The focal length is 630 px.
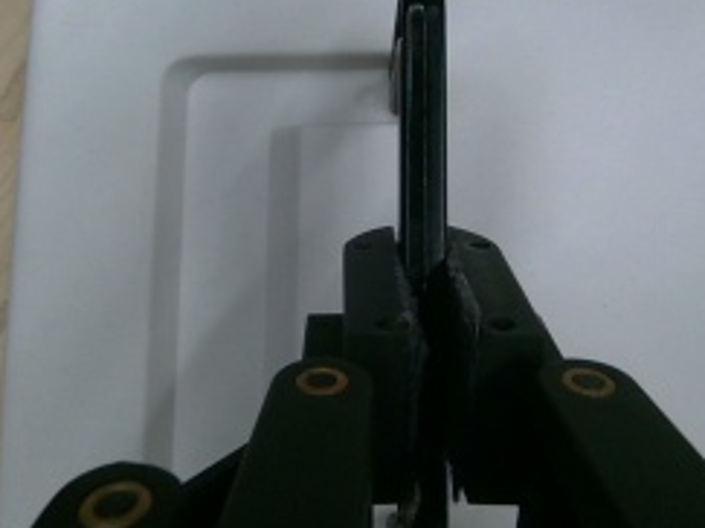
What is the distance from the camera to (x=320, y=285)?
5.92 inches

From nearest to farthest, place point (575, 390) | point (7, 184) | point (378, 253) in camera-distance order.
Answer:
point (575, 390) < point (378, 253) < point (7, 184)

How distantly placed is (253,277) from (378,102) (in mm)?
52

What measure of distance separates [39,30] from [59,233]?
0.171 feet

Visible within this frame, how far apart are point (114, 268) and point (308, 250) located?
0.047m

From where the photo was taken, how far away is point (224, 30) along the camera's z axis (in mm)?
153

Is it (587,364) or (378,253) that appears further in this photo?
(378,253)

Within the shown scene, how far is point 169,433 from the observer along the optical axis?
0.154 m

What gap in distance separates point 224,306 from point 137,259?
24 mm

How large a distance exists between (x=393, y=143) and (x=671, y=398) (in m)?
0.093

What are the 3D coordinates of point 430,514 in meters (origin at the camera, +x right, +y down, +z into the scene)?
(0.011, 0.036, 0.091)

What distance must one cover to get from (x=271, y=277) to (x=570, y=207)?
7.4cm

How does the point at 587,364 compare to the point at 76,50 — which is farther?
the point at 76,50

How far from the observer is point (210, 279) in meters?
0.155

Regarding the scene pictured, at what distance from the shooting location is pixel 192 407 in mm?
155

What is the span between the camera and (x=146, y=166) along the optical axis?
153 mm

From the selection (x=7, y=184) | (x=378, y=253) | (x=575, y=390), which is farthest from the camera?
(x=7, y=184)

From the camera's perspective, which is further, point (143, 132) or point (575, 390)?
point (143, 132)

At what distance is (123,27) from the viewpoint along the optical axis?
0.507 ft

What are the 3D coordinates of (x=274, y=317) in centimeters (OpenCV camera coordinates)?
(-1.9, 1.3, 15.3)

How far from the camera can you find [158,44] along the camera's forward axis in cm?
15.4

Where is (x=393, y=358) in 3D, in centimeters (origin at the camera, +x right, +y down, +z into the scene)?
(0.5, 1.2, 7.8)

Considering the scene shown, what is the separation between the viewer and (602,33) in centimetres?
14.9
